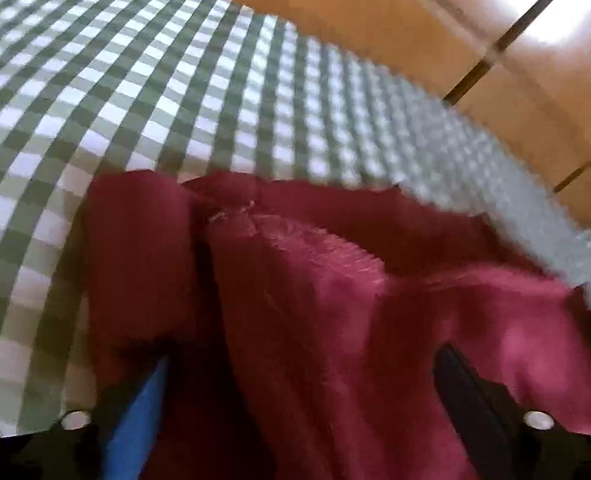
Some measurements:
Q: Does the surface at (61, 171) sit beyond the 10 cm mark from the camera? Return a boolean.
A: True
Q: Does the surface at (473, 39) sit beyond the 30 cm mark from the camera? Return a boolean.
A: True
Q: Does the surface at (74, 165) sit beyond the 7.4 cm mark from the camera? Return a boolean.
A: True
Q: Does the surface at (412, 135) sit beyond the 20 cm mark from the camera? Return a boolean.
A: True
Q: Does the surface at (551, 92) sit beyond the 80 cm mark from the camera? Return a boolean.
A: False
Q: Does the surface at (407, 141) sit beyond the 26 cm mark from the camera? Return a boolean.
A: True
